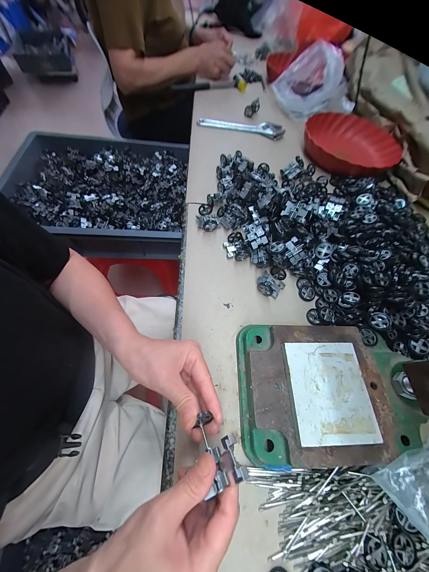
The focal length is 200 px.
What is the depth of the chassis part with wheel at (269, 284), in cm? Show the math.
Edges: (257, 278), (279, 293)
Actual size ~ 4.4 cm
Apparent size = sqrt((279 - 257)**2 + (293 - 278)**2) = 27 px
Distance = focal length * actual size / apparent size = 200 * 4.4 / 27 = 32.6 cm
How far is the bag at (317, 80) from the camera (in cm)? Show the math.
Edges: (270, 84), (346, 84)
Actual size ~ 23.8 cm
Apparent size = 346 - 270 = 76 px
Distance = focal length * actual size / apparent size = 200 * 23.8 / 76 = 62.6 cm
